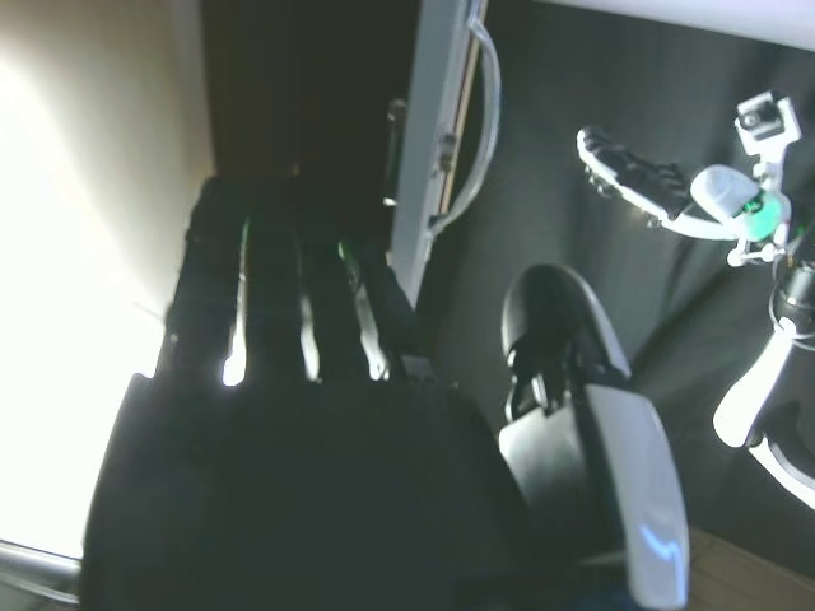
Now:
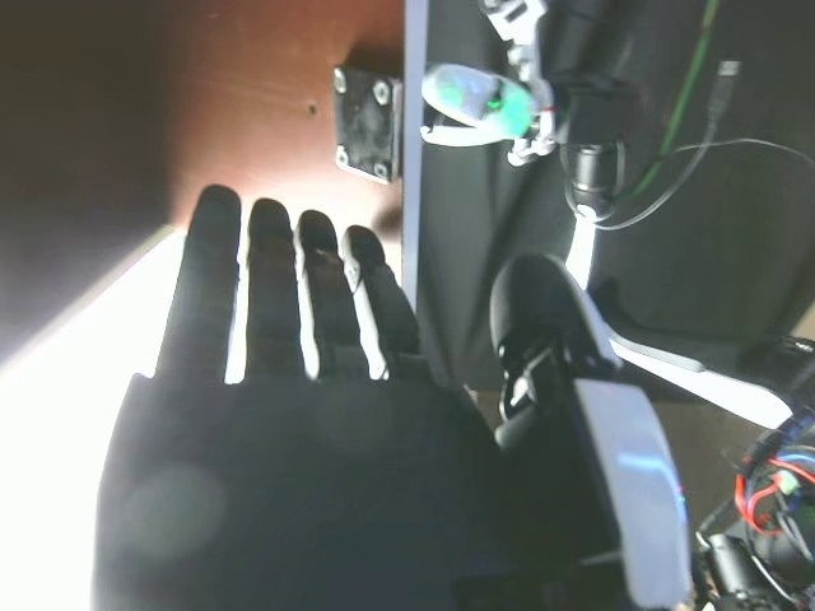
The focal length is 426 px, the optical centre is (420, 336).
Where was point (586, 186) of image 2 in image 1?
[795, 301]
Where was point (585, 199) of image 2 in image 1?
[790, 313]
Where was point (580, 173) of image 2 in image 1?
[792, 287]
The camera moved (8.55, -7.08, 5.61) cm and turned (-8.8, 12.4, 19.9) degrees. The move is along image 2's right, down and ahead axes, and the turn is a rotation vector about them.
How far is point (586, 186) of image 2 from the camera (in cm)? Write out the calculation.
In image 1: (795, 301)
Lens distortion: too large to triangulate
Estimated depth ≈ 45.5 cm
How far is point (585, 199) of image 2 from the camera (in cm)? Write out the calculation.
In image 1: (790, 313)
Lens distortion: too large to triangulate
Estimated depth ≈ 46.8 cm
